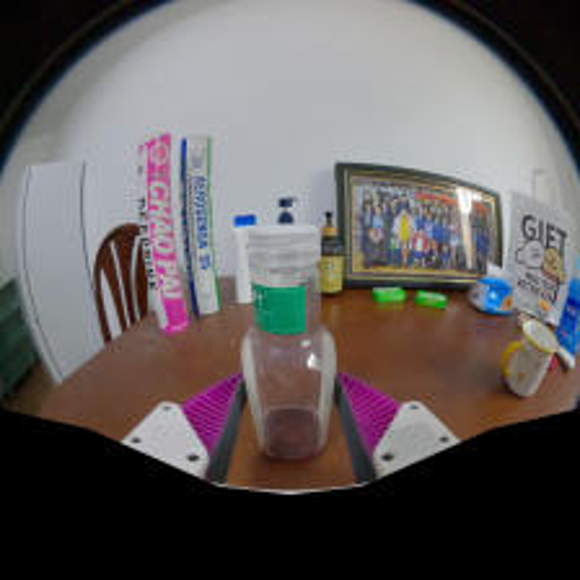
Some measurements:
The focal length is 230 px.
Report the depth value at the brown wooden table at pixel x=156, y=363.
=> 12.2 in
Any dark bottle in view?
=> yes
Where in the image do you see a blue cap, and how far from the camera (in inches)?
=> x=244, y=221, 18.9 in
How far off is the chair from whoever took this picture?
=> 27.8 in
